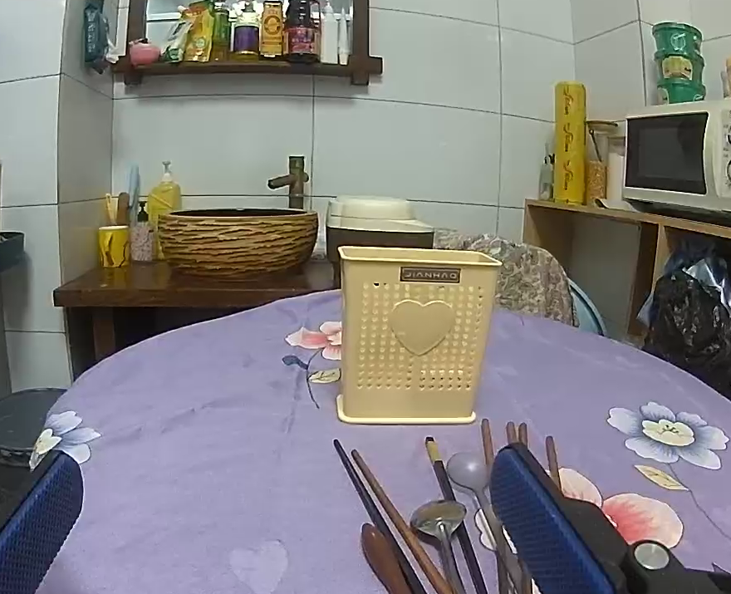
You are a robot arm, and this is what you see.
Of pixel (142, 246) and pixel (237, 449), the camera is closer to pixel (237, 449).
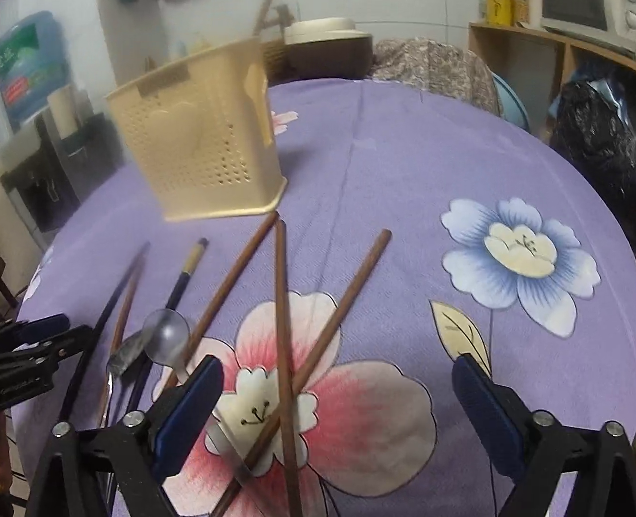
Of pixel (311, 104) and pixel (474, 473), the camera is closer to pixel (474, 473).
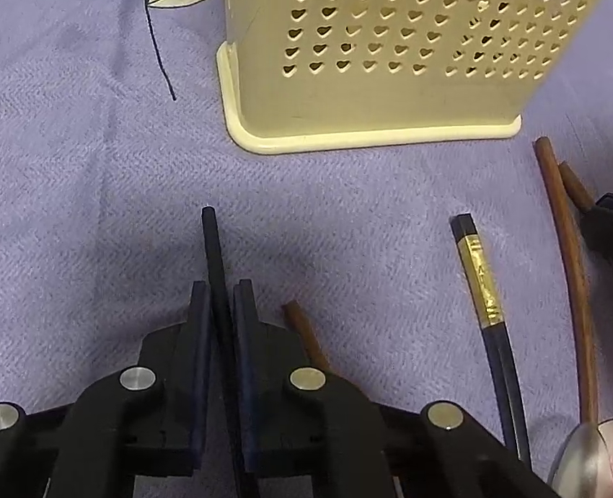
Of pixel (42, 359) and pixel (138, 230), the camera is closer to pixel (42, 359).
